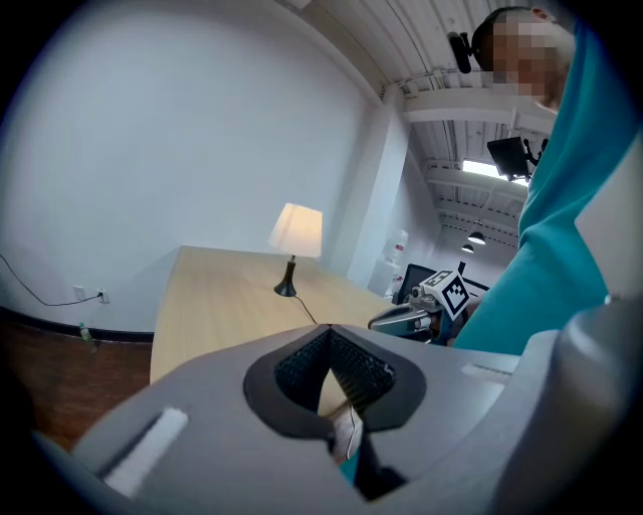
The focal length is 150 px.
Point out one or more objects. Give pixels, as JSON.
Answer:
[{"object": "lamp", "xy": [296, 230]}]

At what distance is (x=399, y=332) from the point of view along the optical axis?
234mm

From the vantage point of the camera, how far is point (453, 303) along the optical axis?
0.723 ft

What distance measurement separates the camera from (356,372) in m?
0.07

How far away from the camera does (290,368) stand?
0.06 meters
